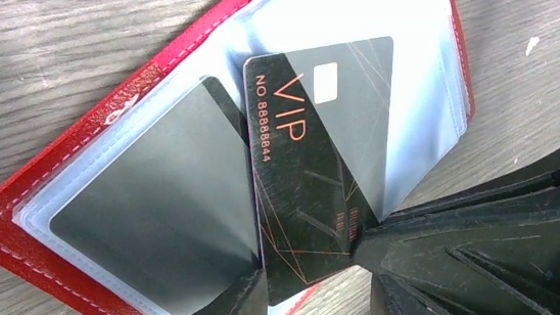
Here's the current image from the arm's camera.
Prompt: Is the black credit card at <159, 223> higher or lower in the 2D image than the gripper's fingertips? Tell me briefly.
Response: The black credit card at <159, 223> is higher in the 2D image.

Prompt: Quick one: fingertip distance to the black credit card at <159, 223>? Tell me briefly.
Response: My estimate: 5.5 centimetres.

